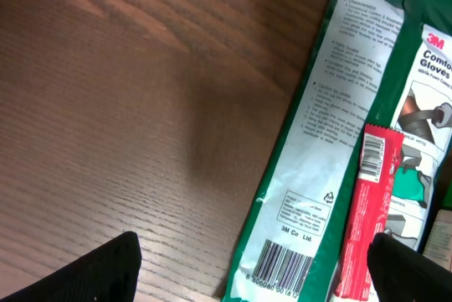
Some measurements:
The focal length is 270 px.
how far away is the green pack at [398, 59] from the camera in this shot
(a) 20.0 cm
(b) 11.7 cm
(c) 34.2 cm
a
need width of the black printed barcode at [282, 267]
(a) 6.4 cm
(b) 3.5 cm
b
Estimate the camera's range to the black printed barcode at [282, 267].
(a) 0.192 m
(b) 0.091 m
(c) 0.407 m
a
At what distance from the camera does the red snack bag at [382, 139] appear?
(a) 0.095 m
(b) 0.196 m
b
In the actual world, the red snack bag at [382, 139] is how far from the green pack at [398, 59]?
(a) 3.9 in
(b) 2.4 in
b
